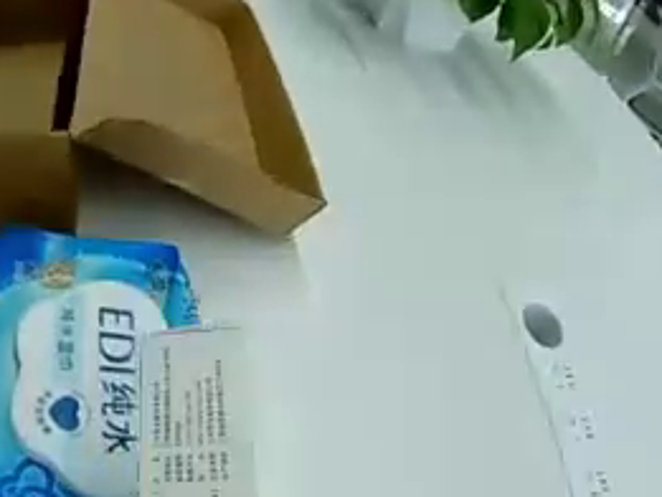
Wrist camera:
Is the white power strip at column 582, row 475 more than 10cm from where the picture was taken? Answer yes or no.
Answer: Yes.
How far is the white power strip at column 582, row 475 located from the blue soft wipes pack at column 69, row 386? Tell me briefly.
Answer: That's roughly 33.1cm.
At what distance from the camera does the blue soft wipes pack at column 69, row 386 appear? Tell me briefly.
Answer: Estimated at 20.0cm.
Find the distance between the box at column 62, row 95 and the camera. Tell me briefly.
Answer: Roughly 40.4cm.
need distance the box at column 62, row 95 to point column 155, row 69
Tell me briefly.
Answer: That's roughly 10.6cm.
What distance is point column 44, row 186 from the camera at? Tell me briefly.
Answer: Somewhere near 26.5cm.
At what distance from the camera does point column 13, row 297 appear? Tell me briefly.
Answer: 22.3cm from the camera.
